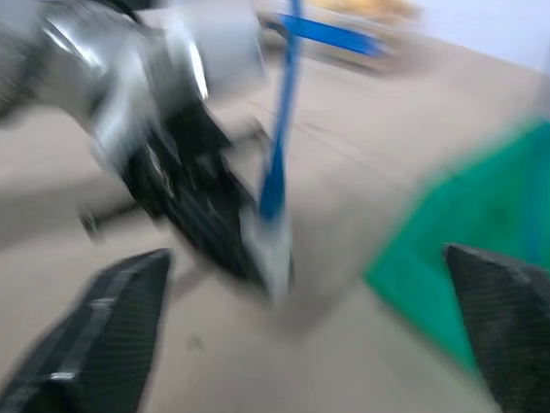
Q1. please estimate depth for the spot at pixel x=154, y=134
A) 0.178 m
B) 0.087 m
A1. A

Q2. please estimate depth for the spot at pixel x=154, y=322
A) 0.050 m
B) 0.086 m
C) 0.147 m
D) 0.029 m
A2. B

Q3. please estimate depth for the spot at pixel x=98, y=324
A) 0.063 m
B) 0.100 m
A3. A

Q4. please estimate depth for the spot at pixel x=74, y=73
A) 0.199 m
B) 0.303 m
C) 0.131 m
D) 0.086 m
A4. A

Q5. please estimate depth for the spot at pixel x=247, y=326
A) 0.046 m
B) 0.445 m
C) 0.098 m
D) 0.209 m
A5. D

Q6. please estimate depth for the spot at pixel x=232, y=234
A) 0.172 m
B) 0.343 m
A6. A

